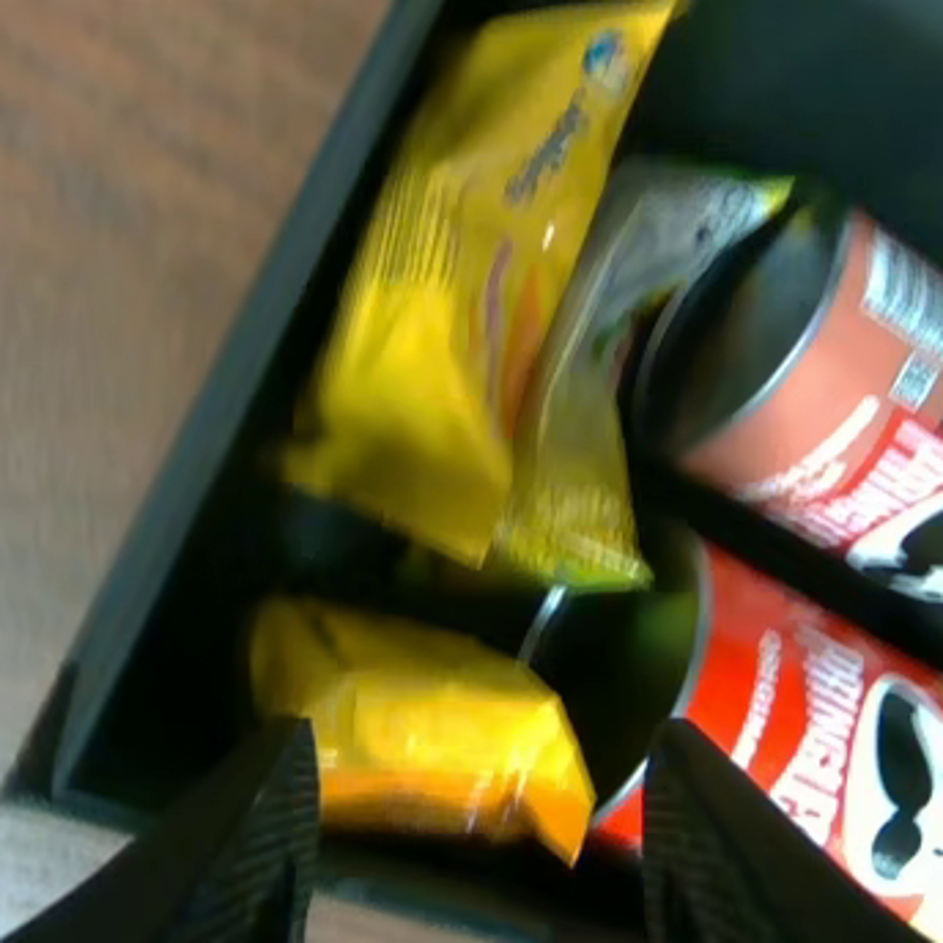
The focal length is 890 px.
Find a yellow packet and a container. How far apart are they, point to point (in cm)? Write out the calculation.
Yellow packet: at (483, 206), depth: about 15.5 cm
Container: at (842, 393), depth: about 17.3 cm
Offset across the image: about 7.7 cm
Depth offset = 17.3 - 15.5 = 1.8 cm
Distance = sqrt(offset across the image^2 + depth offset^2) = sqrt(7.7^2 + 1.8^2) = 7.9 cm
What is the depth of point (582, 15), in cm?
17.1
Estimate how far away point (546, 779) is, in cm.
14.4
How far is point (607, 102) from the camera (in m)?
0.169
